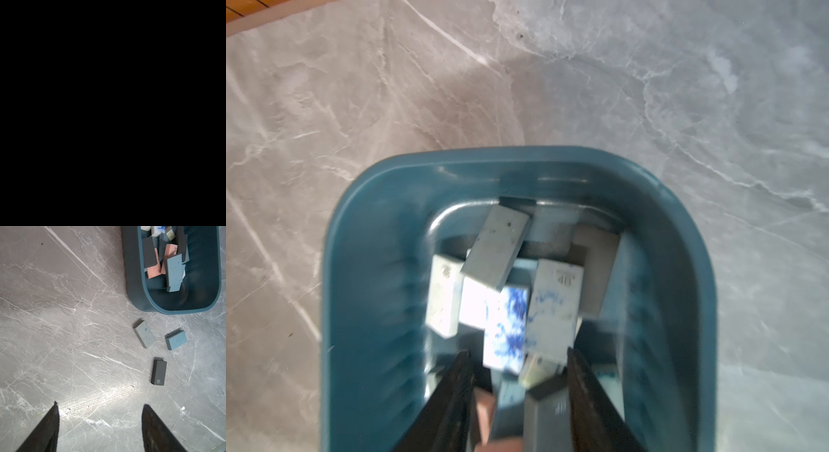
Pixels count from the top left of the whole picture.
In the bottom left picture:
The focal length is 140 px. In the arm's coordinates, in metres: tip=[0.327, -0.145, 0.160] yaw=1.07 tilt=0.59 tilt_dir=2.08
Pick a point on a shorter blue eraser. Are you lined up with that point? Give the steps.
Shorter blue eraser: at (176, 339)
Spot straight below the gripper: (71, 367)
Gap right in the image ≈ 0.208 m
Gap up in the image ≈ 0.039 m
Image right, in the arm's axes = (cos(yaw), sin(yaw)) = (cos(1.07), sin(1.07)) = (0.480, 0.877)
Image up, in the arm's axes = (-sin(yaw), cos(yaw)) = (-0.877, 0.480)
Move = gap right · image right + gap up · image up = 0.208 · (0.480, 0.877) + 0.039 · (-0.877, 0.480) = (0.066, 0.201) m
Target = tip + move = (0.327, -0.145) + (0.066, 0.201) = (0.393, 0.056) m
Length of the move = √(0.066² + 0.201²) = 0.212 m
Lined up (within 0.02 m)? 0.212 ≥ 0.02, so no
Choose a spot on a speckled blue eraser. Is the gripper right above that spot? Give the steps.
Speckled blue eraser: at (144, 334)
Spot straight below the gripper: (71, 367)
Gap right in the image ≈ 0.132 m
Gap up in the image ≈ 0.049 m
Image right, in the arm's axes = (cos(yaw), sin(yaw)) = (cos(1.07), sin(1.07)) = (0.480, 0.877)
Image up, in the arm's axes = (-sin(yaw), cos(yaw)) = (-0.877, 0.480)
Move = gap right · image right + gap up · image up = 0.132 · (0.480, 0.877) + 0.049 · (-0.877, 0.480) = (0.020, 0.139) m
Target = tip + move = (0.327, -0.145) + (0.020, 0.139) = (0.347, -0.006) m
Length of the move = √(0.020² + 0.139²) = 0.140 m
Lined up (within 0.02 m)? 0.140 ≥ 0.02, so no
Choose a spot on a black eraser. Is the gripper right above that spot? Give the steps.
Black eraser: at (159, 371)
Spot straight below the gripper: (71, 367)
Gap right in the image ≈ 0.165 m
Gap up in the image ≈ -0.019 m
Image right, in the arm's axes = (cos(yaw), sin(yaw)) = (cos(1.07), sin(1.07)) = (0.480, 0.877)
Image up, in the arm's axes = (-sin(yaw), cos(yaw)) = (-0.877, 0.480)
Move = gap right · image right + gap up · image up = 0.165 · (0.480, 0.877) + (-0.019) · (-0.877, 0.480) = (0.096, 0.136) m
Target = tip + move = (0.327, -0.145) + (0.096, 0.136) = (0.423, -0.009) m
Length of the move = √(0.096² + 0.136²) = 0.166 m
Lined up (within 0.02 m)? 0.166 ≥ 0.02, so no
